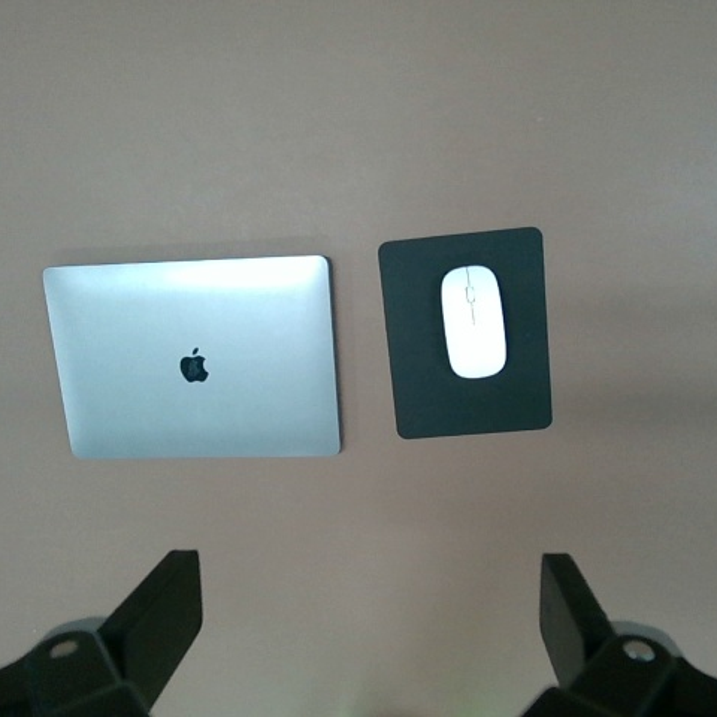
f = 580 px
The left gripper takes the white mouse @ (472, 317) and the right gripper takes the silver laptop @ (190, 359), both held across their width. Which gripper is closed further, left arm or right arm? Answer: left arm
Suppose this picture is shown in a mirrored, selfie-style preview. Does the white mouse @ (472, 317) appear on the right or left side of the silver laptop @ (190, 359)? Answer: left
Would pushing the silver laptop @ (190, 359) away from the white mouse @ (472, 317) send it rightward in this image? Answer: no
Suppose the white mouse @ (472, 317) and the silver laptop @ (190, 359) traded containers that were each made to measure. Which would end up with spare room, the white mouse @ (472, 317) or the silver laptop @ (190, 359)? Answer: the white mouse
